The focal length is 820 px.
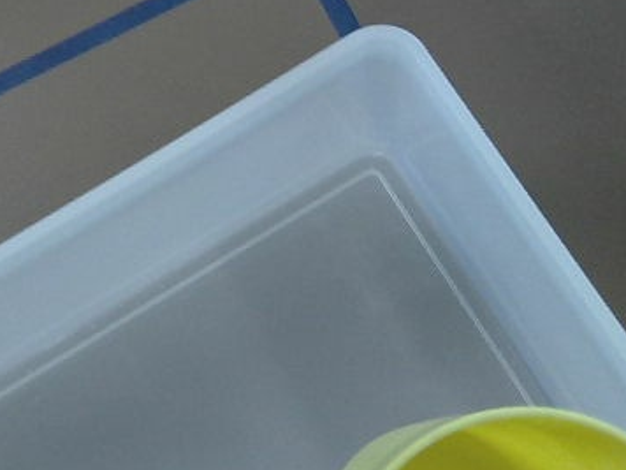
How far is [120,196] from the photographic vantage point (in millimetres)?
230

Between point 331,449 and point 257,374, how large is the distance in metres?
0.038

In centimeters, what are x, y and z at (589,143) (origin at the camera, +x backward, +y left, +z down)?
(-32.3, -10.8, -3.6)

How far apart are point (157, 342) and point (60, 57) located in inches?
5.11

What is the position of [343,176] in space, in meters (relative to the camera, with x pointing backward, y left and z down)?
(-0.323, -0.012, -0.023)

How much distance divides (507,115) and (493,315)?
8.0cm

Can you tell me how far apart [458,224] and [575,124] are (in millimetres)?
68

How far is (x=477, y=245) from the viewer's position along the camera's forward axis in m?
0.291

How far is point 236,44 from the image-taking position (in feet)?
1.113

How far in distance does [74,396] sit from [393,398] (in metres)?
0.121

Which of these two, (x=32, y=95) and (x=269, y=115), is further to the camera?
(x=32, y=95)

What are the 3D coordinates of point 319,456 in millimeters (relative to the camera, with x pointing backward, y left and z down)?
(-308, -2, 81)

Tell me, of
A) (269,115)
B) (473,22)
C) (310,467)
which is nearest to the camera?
(269,115)

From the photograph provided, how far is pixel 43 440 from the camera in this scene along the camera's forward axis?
0.315 m

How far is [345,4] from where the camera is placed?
1.114 ft

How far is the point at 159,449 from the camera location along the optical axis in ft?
1.023

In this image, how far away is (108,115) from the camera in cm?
33.8

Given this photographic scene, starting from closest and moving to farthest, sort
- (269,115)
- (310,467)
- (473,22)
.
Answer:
(269,115)
(310,467)
(473,22)

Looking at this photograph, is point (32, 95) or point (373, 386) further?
point (32, 95)

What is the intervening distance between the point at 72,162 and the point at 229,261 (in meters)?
0.079

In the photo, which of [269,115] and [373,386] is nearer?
[269,115]

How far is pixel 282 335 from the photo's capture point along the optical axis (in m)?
0.316

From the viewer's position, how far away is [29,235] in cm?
22.6
